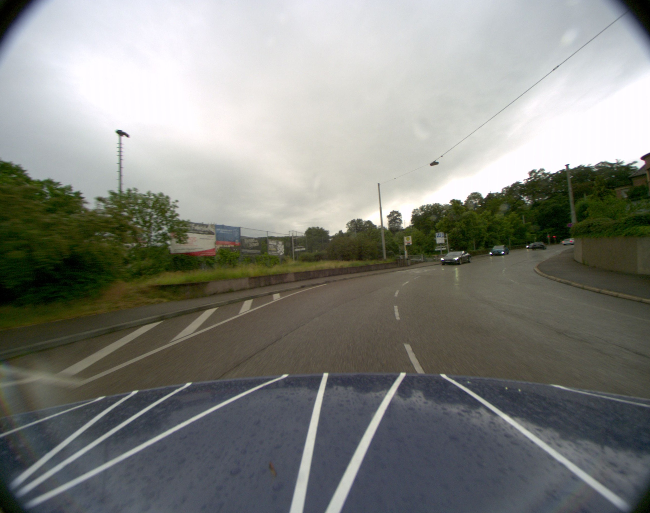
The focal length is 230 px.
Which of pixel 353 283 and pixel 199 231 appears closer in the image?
pixel 353 283

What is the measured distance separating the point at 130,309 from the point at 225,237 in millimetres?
16544

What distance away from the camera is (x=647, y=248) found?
956cm

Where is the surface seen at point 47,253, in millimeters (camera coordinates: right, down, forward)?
(-7207, -149, 5904)

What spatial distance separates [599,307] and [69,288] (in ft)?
50.0

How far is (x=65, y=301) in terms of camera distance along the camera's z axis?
601cm

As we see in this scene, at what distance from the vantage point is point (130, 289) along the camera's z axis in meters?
8.76

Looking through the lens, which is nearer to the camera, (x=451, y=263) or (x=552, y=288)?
(x=552, y=288)

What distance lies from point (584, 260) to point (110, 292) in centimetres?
2436

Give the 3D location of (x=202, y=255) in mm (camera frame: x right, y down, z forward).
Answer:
(-10915, -279, 20113)

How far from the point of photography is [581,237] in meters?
14.6

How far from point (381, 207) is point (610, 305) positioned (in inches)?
744

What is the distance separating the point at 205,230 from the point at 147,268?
808 centimetres

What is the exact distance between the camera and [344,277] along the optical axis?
1596 centimetres

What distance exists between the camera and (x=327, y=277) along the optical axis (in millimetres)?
15992

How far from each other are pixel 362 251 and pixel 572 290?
15795 millimetres

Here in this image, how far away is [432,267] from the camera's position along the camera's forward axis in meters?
23.4

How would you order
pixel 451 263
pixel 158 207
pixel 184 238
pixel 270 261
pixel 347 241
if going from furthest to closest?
pixel 270 261 > pixel 451 263 > pixel 347 241 > pixel 184 238 > pixel 158 207

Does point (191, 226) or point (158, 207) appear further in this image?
point (191, 226)

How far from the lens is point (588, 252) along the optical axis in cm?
1390

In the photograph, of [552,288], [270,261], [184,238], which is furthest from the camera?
[270,261]

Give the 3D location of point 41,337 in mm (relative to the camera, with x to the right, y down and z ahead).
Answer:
(-5719, 1572, 4575)

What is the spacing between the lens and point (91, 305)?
21.6 ft
